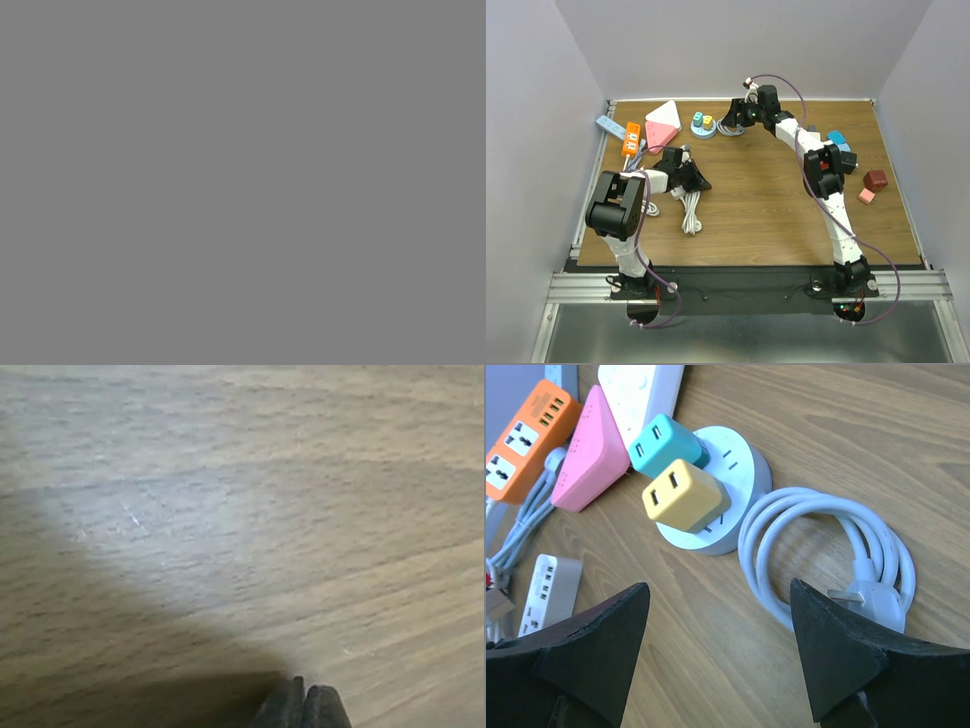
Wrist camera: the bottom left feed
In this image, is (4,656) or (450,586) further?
(450,586)

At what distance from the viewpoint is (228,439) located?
0.387 ft

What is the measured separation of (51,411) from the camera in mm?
100

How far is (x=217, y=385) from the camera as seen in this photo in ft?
0.372

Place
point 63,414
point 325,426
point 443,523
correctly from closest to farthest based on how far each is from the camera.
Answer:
point 63,414 < point 325,426 < point 443,523

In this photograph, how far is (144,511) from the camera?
11.3 cm

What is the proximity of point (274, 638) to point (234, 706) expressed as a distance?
0.053ft

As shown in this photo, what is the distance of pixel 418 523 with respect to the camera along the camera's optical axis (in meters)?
0.155

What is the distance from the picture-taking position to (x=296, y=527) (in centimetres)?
13.3

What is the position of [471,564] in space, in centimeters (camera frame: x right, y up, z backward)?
(6.0, -0.4, -17.3)

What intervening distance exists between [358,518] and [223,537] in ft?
0.111

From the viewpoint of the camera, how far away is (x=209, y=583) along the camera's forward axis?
0.411ft

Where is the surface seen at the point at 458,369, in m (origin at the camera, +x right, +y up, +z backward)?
(0.047, 0.038, -0.146)

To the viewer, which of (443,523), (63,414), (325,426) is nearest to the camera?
(63,414)

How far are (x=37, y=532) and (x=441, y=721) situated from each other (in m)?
0.135

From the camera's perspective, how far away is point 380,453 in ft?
0.459

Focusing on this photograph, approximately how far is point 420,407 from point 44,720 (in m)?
0.095

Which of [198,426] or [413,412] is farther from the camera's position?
[413,412]

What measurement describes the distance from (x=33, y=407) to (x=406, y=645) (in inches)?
4.23

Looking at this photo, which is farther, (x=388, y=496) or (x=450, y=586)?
(x=450, y=586)

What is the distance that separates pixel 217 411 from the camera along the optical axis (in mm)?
115

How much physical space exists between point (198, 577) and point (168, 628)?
0.010 meters

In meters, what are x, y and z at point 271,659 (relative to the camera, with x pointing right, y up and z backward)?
(0.006, -0.024, -0.141)
